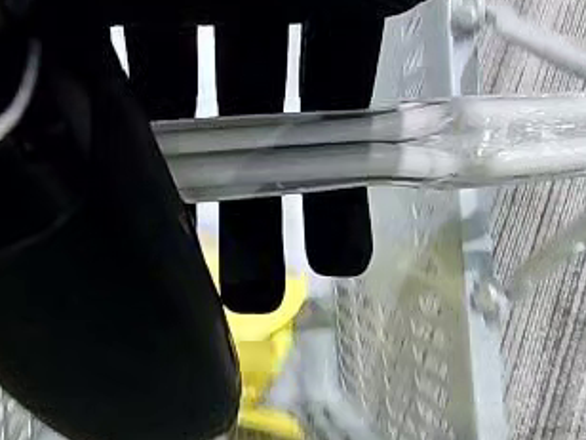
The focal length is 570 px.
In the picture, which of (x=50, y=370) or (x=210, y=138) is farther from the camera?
(x=210, y=138)

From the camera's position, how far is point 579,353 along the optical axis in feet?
2.107

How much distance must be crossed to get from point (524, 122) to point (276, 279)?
0.065 m

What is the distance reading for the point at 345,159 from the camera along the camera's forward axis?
4.32 inches

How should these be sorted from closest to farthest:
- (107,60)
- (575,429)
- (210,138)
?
(107,60) → (210,138) → (575,429)

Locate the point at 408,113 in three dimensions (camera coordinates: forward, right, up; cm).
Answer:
(11.8, 2.2, 2.1)

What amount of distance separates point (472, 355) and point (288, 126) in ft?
0.613

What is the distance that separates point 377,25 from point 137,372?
0.247 feet

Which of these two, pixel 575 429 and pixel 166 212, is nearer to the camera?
pixel 166 212

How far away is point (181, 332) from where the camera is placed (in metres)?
0.071

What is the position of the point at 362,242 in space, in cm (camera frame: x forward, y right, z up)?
(14.0, 1.6, -0.5)

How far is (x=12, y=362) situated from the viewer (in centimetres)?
6.2

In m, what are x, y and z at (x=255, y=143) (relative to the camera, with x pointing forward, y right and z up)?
(0.107, -0.007, 0.014)

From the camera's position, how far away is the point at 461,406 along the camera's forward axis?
0.890 ft

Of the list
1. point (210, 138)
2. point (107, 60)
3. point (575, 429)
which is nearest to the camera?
point (107, 60)

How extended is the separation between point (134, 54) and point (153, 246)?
66mm

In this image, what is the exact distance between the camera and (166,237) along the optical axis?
6.4 cm

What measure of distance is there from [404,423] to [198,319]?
0.279m

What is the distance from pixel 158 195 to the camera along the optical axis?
62mm

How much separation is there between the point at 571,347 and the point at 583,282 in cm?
7.1

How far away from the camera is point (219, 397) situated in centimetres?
8.4

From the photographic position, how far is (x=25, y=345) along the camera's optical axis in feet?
0.197
